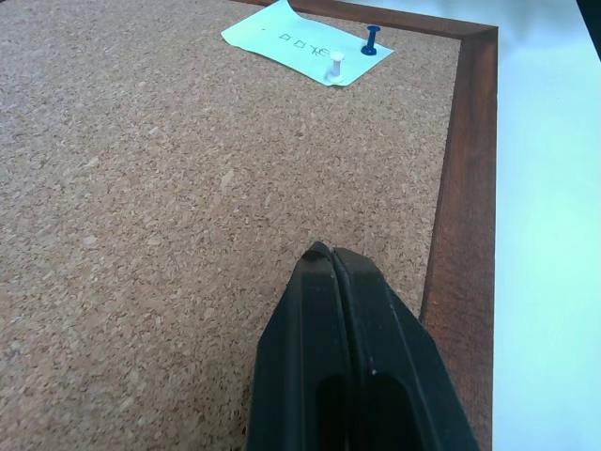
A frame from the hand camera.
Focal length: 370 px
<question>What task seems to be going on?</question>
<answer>The gripper seems to be working at a pinboard, perhaps pinning up or removing a note.</answer>
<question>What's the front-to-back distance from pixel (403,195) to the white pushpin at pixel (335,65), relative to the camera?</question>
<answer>The white pushpin at pixel (335,65) is farther by 0.039 meters.</answer>
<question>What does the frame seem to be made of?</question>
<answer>Dark brown wood.</answer>
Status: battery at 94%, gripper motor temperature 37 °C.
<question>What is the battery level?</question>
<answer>94%</answer>
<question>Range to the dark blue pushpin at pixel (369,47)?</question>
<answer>0.185 meters from the camera.</answer>
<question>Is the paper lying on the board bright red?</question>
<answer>No, it's pale blue-green.</answer>
